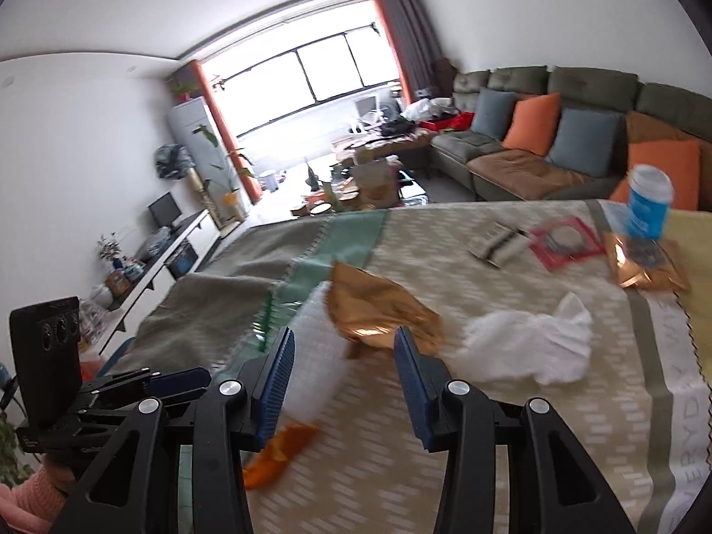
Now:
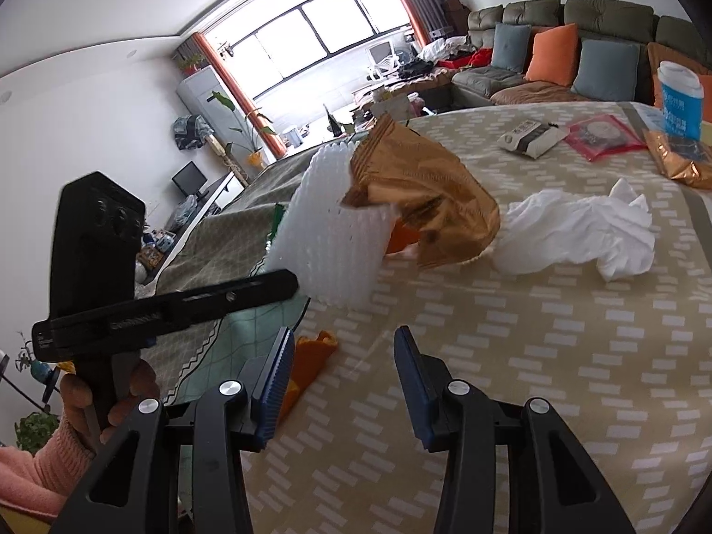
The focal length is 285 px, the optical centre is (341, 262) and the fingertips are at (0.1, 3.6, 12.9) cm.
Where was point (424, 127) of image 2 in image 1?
[402, 220]
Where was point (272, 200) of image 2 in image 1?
[255, 273]
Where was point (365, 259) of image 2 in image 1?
[338, 365]
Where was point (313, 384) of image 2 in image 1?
[298, 455]
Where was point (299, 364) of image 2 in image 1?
[286, 441]
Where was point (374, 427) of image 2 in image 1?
[351, 491]
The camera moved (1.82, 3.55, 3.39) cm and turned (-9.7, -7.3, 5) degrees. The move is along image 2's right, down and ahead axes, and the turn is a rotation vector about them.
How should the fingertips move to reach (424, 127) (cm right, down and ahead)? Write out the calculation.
Same point in image 1: (402, 220)
Lens distortion: too large to triangulate
Depth ≈ 29.2 cm
Right of the camera ≈ 9.5 cm
Down from the camera ≈ -15.6 cm
Offset = (right, down, depth) - fingertips = (9.5, -15.6, 29.2) - (0.1, 3.6, 12.9) = (9.4, -19.2, 16.3) cm
Between the fingers? no
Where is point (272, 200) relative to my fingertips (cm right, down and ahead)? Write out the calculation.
Same point in image 1: (255, 273)
Lens distortion: too large to triangulate
Depth ≈ 34.0 cm
Right of the camera ≈ -8.6 cm
Down from the camera ≈ -7.7 cm
Offset = (right, down, depth) - fingertips = (-8.6, -7.7, 34.0) - (0.1, 3.6, 12.9) = (-8.7, -11.3, 21.1) cm
Between the fingers? no
